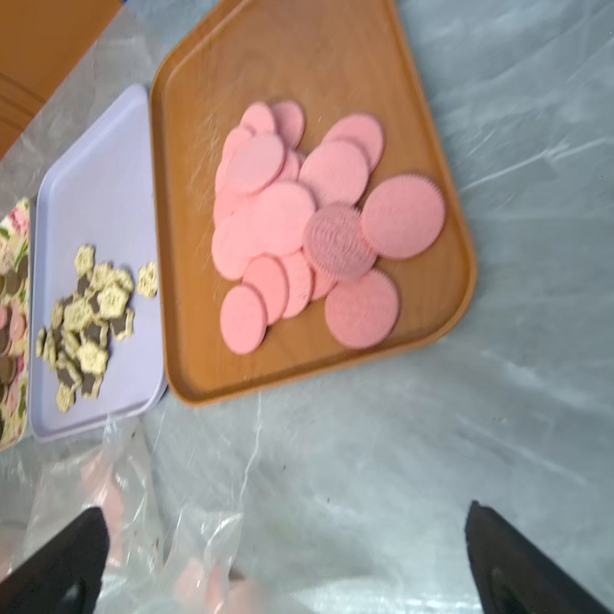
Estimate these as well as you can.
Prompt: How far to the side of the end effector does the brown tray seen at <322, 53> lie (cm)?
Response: It comes to 2.2 centimetres to the right.

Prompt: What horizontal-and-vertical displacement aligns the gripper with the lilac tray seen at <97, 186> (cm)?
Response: Correction is 21.3 centimetres to the left and 2.9 centimetres up.

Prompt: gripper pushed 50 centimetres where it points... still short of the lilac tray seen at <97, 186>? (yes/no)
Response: No

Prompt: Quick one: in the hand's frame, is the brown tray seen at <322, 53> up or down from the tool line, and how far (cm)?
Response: The TCP, moving up or down in the gripper frame to center on the brown tray seen at <322, 53>, needs to go 12.9 centimetres up.

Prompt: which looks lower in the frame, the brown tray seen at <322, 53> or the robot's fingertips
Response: In the frame, the robot's fingertips appear lower than the brown tray seen at <322, 53>.

